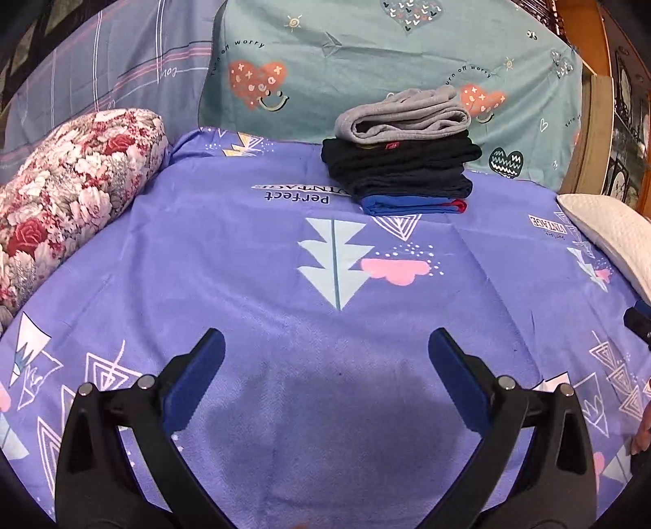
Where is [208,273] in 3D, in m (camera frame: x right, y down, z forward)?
(-0.134, 0.016, 0.269)

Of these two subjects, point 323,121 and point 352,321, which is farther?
point 323,121

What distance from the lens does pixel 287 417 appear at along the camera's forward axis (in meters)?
0.154

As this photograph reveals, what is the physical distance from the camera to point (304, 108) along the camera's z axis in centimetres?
53.7

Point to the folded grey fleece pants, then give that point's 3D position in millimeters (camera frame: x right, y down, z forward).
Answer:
[403, 115], at (125, -229, 339)

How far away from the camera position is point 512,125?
52.4 centimetres

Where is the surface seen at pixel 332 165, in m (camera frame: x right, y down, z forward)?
(0.011, -0.139, 0.353)

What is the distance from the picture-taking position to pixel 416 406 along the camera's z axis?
163 mm

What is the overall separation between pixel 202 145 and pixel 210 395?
22.23 inches

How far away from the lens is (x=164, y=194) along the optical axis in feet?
1.321

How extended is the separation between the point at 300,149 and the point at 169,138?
0.348m

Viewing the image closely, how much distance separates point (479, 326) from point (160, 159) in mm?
686

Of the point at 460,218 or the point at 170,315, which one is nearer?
the point at 170,315

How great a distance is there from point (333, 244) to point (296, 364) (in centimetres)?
17.6

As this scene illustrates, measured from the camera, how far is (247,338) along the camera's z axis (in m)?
0.208

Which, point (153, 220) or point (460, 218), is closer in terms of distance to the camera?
point (153, 220)

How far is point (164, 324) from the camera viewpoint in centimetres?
20.7

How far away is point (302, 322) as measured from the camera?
0.746 feet

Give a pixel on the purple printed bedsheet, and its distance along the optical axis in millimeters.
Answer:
(261, 261), 292 millimeters
